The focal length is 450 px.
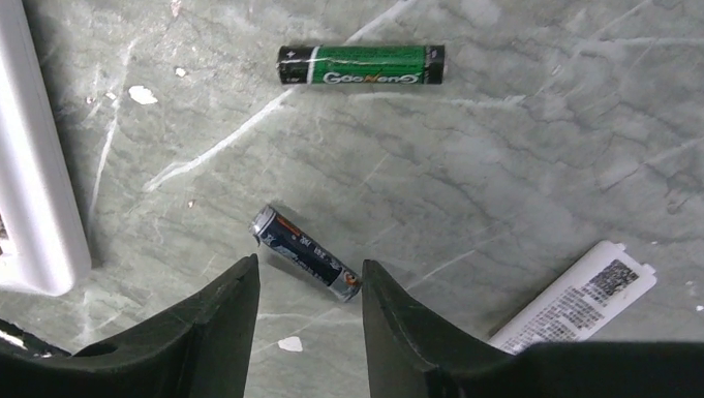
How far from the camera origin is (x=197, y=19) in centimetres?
12.1

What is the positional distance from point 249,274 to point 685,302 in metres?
0.14

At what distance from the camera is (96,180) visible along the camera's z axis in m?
0.15

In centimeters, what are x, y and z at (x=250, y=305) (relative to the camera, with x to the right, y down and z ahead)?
(-2.9, 3.1, 12.7)

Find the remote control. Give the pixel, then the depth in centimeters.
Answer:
[34, 120], 12.7 centimeters

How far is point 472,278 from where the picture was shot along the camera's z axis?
0.501 ft

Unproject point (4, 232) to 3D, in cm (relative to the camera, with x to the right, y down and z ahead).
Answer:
(-11.7, 1.1, 14.2)

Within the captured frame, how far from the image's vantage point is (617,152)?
0.13 m

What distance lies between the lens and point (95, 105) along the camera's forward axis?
0.445ft

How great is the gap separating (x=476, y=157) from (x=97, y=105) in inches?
4.59

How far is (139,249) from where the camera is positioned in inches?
6.33

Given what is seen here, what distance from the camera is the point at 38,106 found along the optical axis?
5.03 inches

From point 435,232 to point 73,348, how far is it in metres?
0.17

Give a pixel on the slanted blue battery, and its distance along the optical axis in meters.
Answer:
(308,251), 0.148 meters

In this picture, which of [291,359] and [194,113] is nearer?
[194,113]

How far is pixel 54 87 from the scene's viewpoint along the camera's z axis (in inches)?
5.28

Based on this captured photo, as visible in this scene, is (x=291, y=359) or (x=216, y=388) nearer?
(x=216, y=388)

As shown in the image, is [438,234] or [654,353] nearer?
[654,353]

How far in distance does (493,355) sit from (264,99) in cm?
9.2
